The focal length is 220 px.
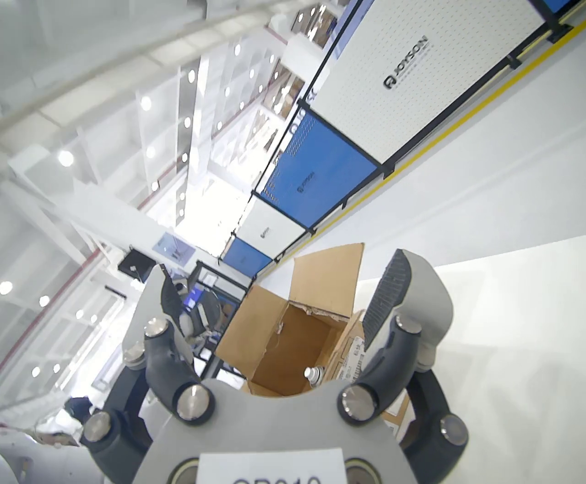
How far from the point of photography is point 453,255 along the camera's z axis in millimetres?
1070

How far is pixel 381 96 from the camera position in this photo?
1825mm

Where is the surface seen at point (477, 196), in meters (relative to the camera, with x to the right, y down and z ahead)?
(1.065, -0.266, 1.118)

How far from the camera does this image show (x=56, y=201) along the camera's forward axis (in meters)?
3.250

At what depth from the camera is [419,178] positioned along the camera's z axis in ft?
5.658

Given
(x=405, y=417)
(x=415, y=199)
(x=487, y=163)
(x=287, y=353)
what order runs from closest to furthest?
(x=405, y=417), (x=287, y=353), (x=487, y=163), (x=415, y=199)

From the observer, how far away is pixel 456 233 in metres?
1.123

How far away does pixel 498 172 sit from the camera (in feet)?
3.503

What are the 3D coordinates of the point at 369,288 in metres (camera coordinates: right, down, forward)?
(0.237, 0.120, 0.591)

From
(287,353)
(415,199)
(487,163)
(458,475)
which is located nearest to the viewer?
(458,475)

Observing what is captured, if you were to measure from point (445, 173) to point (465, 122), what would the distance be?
52.3 cm

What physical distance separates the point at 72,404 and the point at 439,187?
2.585m

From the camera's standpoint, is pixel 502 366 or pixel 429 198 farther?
pixel 429 198

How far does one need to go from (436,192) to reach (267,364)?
61.26 inches

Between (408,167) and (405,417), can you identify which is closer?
(405,417)

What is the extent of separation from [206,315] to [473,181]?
1.574 meters

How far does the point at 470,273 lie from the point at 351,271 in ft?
0.699

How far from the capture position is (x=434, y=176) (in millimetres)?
1560

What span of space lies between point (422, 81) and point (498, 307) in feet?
6.833

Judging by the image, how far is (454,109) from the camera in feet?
5.453

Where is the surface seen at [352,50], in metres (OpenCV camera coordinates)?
(0.574, -1.559, 1.640)

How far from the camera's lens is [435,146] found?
178.0cm

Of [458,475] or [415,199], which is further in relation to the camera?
[415,199]
